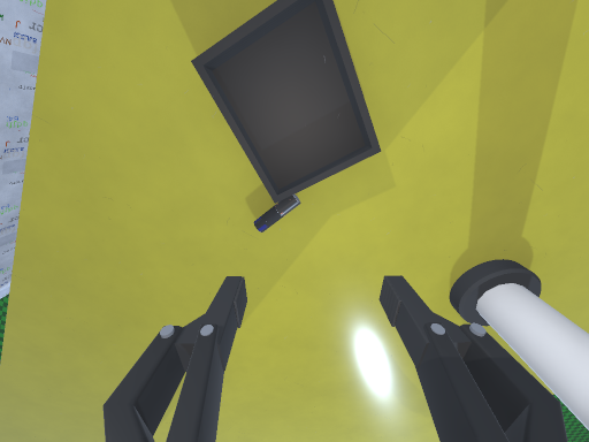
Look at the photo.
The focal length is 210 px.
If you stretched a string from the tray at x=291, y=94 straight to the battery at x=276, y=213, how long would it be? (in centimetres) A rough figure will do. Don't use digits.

Ten centimetres.

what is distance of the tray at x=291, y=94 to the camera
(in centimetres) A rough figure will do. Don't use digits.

Seventeen centimetres.

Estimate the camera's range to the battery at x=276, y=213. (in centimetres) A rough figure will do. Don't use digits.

Twenty centimetres.

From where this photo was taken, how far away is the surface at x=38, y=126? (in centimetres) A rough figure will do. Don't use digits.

Eighteen centimetres.

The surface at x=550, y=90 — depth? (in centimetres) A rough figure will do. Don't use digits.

Seventeen centimetres.

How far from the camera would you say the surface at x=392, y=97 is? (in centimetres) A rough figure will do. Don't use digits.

Seventeen centimetres.

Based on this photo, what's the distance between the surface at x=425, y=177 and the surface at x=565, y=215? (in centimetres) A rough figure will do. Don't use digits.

Sixteen centimetres.

